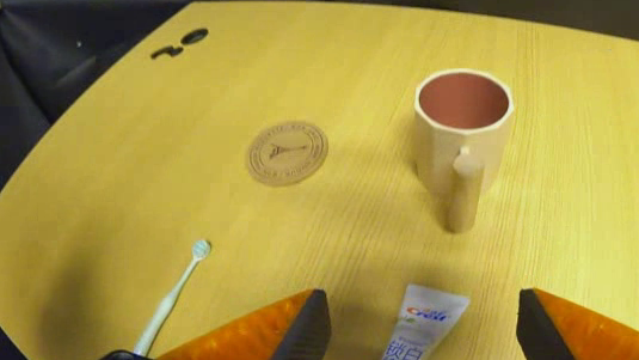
* **depth to the spot at 137,46:** 70.1 centimeters
* **camera range to the spot at 630,24:** 37.4 centimeters
* **farther from viewpoint the spot at 367,99 vs the spot at 369,164:** the spot at 367,99
* **farther item, the spot at 367,240 vs the spot at 332,122:** the spot at 332,122
* **estimated depth of the spot at 343,107:** 44.4 centimeters
